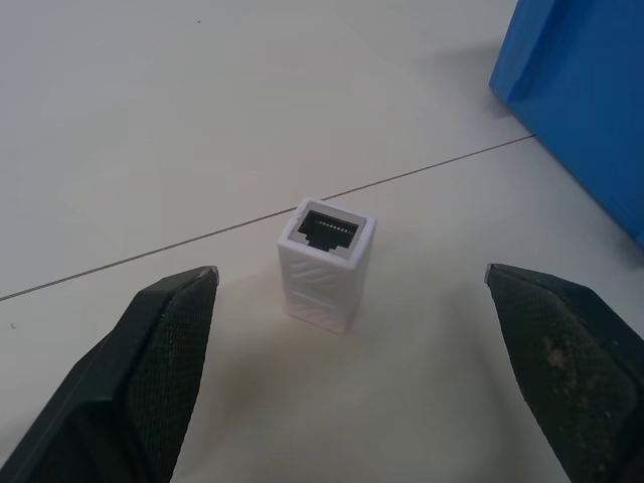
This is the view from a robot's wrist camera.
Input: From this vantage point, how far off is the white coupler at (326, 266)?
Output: It's about 3.8 inches away.
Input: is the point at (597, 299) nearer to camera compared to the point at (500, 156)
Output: Yes.
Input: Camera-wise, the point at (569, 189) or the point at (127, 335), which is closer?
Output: The point at (127, 335) is closest.
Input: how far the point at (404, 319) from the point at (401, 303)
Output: 0.2 inches or so.
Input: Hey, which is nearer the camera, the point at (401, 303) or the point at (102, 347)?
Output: It's the point at (102, 347).
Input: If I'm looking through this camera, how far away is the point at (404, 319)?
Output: Close to 4.6 inches.
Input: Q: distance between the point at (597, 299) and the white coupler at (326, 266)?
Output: Looks like 2.1 inches.
